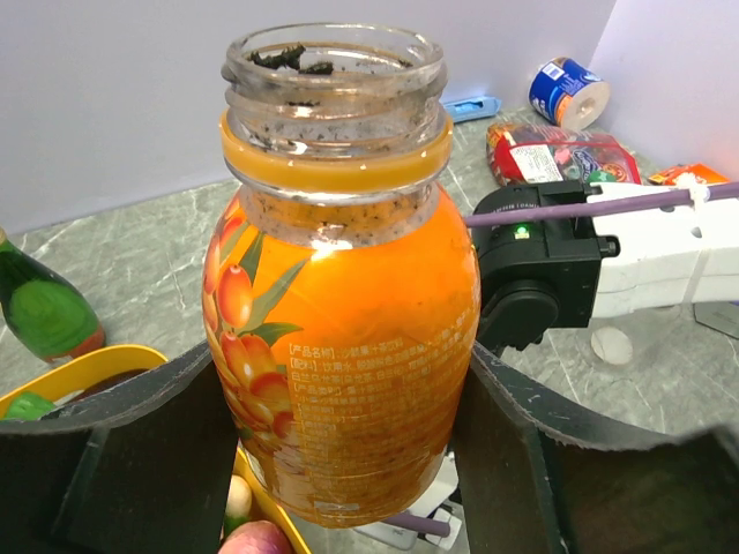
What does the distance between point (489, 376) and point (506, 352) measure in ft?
1.45

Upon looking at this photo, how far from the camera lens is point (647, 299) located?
245 mm

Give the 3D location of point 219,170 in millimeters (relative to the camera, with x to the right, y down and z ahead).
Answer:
(-234, -174, 713)

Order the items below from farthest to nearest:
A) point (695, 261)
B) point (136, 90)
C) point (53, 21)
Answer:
point (136, 90) → point (53, 21) → point (695, 261)

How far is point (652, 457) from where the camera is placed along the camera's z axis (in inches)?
1.82

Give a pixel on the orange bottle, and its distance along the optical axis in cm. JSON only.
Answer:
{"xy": [345, 277], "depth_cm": 8.2}

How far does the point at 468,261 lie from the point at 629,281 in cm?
17.9

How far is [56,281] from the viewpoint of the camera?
0.43m

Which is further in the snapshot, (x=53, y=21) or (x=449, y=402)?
(x=53, y=21)

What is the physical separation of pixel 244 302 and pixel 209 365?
0.04 metres

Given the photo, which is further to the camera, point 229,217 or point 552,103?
point 552,103

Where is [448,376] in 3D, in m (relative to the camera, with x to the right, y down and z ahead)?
(0.018, 0.022, 0.102)

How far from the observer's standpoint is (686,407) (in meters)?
0.50

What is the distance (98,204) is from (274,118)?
70.4 centimetres

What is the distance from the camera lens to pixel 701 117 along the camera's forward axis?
762 mm

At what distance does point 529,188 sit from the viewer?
10.71 inches

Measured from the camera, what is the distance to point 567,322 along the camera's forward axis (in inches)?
10.20

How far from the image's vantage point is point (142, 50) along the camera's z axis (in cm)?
54.4
